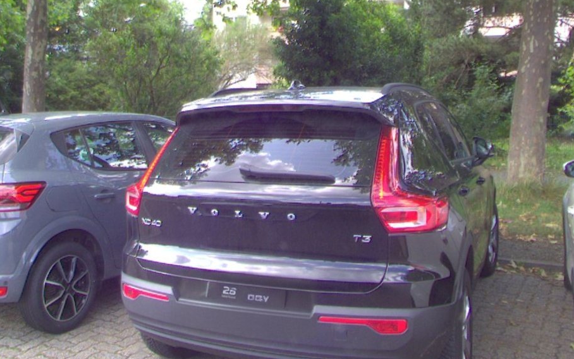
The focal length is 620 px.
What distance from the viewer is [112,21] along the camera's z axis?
112 feet

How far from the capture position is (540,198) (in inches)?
340

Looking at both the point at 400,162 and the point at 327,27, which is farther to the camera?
the point at 327,27

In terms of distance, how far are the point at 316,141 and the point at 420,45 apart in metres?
13.0

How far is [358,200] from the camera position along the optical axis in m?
2.73

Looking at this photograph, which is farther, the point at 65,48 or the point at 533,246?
the point at 65,48

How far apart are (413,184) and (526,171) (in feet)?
21.4

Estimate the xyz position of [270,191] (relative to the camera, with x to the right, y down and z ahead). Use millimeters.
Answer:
(-74, 53, 2817)

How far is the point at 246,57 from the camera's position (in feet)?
96.9

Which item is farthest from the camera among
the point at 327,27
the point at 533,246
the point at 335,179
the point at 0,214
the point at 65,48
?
the point at 65,48

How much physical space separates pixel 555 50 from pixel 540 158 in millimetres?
1428

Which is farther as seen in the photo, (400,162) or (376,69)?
(376,69)

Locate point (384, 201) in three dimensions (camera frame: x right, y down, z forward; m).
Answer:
(0.41, 0.09, 2.74)

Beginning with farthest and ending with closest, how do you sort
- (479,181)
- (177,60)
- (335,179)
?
(177,60)
(479,181)
(335,179)

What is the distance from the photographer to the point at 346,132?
3053 mm

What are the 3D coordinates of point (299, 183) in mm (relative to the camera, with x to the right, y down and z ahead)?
(56, 17, 2837)

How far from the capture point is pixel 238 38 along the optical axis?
30667 mm

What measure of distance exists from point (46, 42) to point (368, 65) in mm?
7862

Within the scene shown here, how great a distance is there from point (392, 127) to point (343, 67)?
40.9ft

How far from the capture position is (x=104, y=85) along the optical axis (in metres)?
33.3

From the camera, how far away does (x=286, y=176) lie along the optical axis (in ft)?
9.21

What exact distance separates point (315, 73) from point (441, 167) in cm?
1219

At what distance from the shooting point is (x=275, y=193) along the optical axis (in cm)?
285
